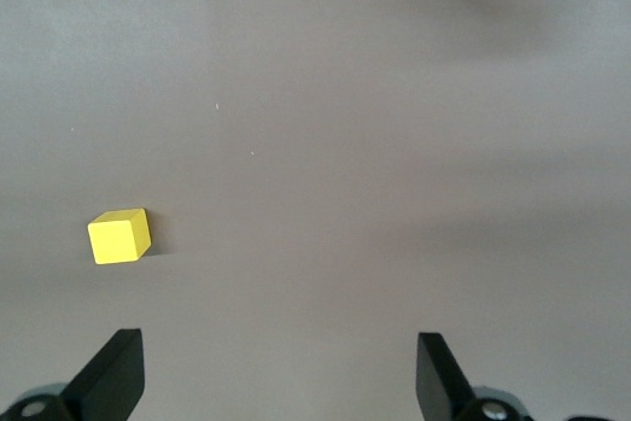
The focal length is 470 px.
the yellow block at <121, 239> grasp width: 6.4 centimetres
